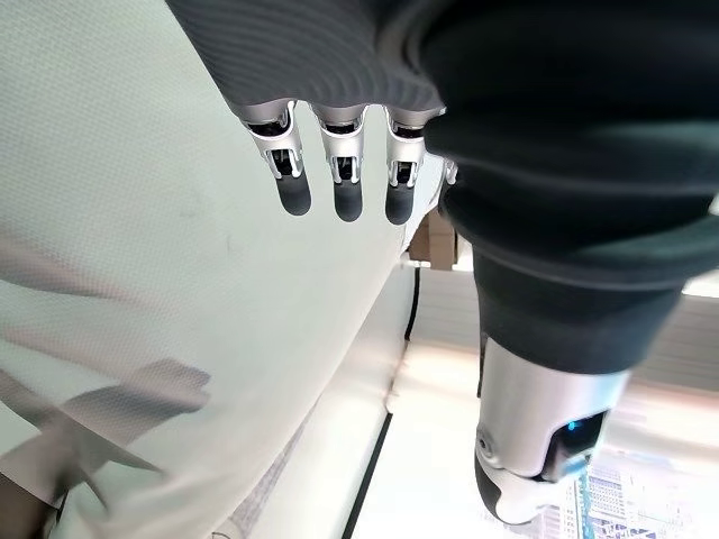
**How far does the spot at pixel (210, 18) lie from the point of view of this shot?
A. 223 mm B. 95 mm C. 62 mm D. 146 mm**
C.

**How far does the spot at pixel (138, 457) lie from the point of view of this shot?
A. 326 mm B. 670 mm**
A.

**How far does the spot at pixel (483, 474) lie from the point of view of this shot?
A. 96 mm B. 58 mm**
A.

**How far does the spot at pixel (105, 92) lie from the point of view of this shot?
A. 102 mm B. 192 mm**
B.

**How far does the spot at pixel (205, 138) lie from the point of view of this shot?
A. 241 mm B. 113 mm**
A.

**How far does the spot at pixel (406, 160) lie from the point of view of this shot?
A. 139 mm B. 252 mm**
A.

